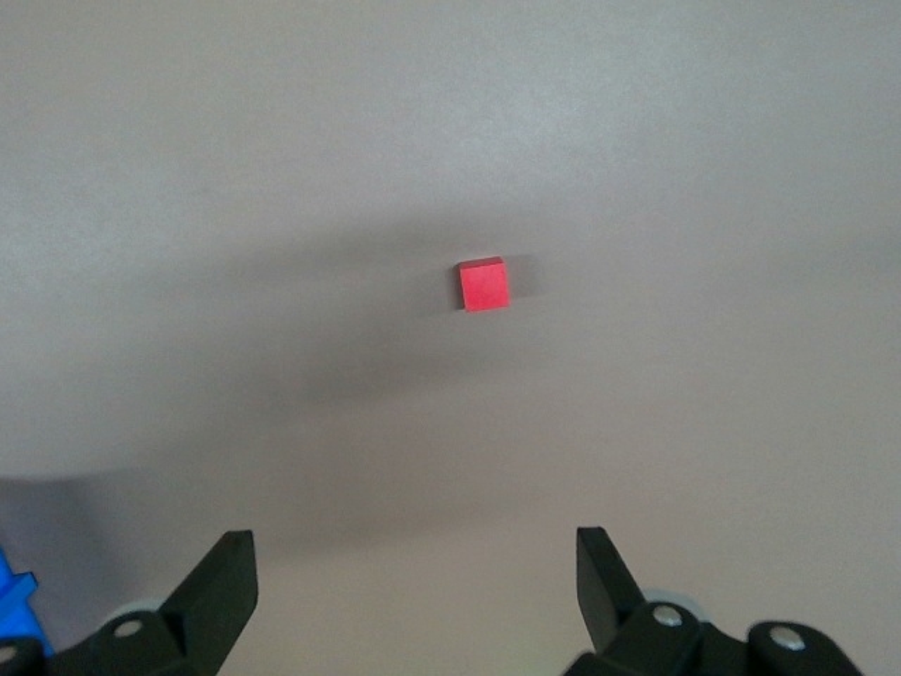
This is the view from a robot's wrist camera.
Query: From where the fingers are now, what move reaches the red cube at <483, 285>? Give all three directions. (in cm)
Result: Estimate: 3.7cm right, 7.2cm up and 27.6cm forward.
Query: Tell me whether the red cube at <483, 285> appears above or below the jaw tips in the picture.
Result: The red cube at <483, 285> appears above the jaw tips in the picture.
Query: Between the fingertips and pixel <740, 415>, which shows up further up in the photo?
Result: In the photo, pixel <740, 415> appears further up.
